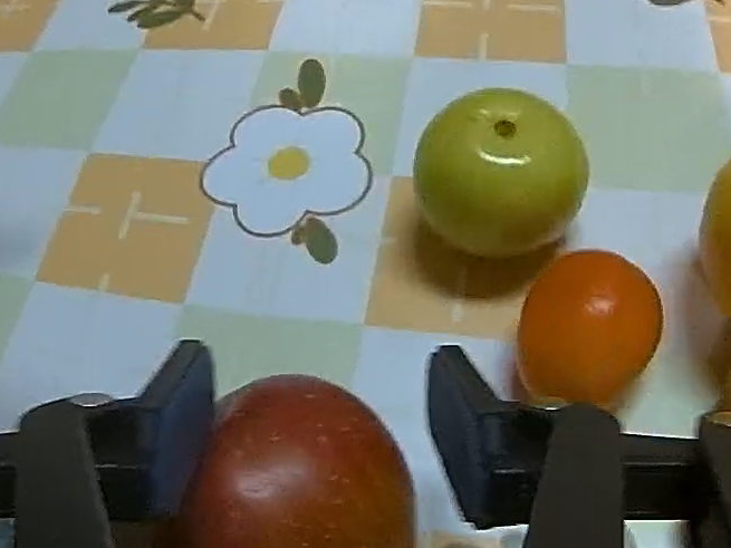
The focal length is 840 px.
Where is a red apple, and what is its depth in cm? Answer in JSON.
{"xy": [300, 501], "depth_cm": 12.3}
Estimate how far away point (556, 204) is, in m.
0.214
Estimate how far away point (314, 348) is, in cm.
23.3
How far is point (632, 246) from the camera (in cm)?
23.4
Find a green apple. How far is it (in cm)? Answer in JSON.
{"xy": [499, 163], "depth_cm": 21.2}
